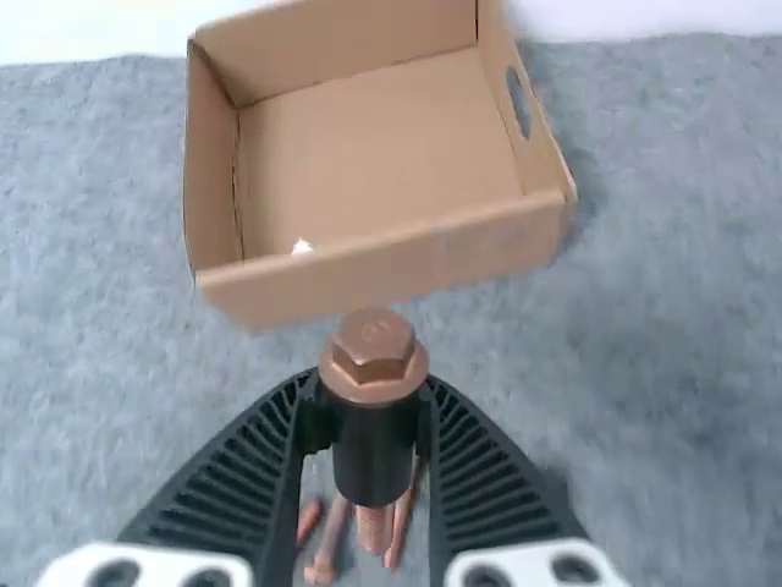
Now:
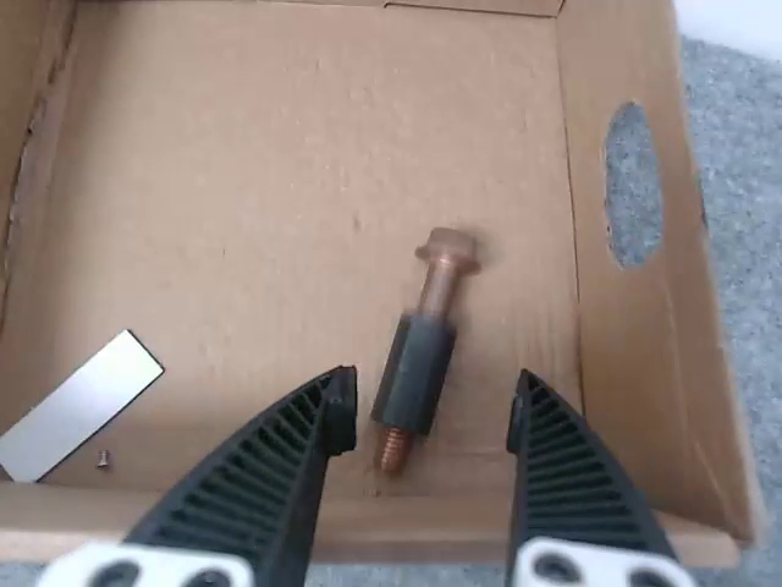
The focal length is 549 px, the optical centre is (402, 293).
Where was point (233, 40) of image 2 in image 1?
[324, 117]
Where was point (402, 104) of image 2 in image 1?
[416, 123]
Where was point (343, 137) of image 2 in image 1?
[389, 146]
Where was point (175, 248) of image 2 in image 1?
[319, 217]
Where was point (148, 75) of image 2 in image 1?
[287, 144]
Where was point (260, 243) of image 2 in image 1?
[359, 205]
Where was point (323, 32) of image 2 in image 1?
[367, 101]
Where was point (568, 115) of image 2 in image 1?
[503, 102]
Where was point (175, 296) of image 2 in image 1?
[324, 238]
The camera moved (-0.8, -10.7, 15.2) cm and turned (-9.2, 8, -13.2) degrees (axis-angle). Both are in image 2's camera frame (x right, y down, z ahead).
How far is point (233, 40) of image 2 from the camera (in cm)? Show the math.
Same point in image 1: (324, 117)
Lens distortion: small
Corrected for the turn = (324, 117) rotated by (9.2, -8, 13.2) degrees = (294, -16)
Shift in x = 294 - 233 = 61 px
Pixels from centre = 294 - 402 = -108 px
Depth = (focal length × move right - pixels from centre × move ahead) / shift = (549 × (-0.8) - (-108) × 15.2) / 61 = (-439.2 - (-1641.6)) / 61 = 1202.4 / 61 = 19.7 cm
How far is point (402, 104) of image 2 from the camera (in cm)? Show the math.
Same point in image 1: (416, 123)
Lens distortion: small
Corrected for the turn = (416, 123) rotated by (9.2, -8, 13.2) degrees = (390, 20)
Shift in y = 20 - 104 = -84 px
Pixels from centre = 20 - 293 = -273 px
Depth = (focal length × move down - pixels from centre × move ahead) / shift = (549 × (-10.7) - (-273) × 15.2) / (-84) = (-5874.3 - (-4149.6)) / (-84) = -1724.7 / (-84) = 20.5 cm
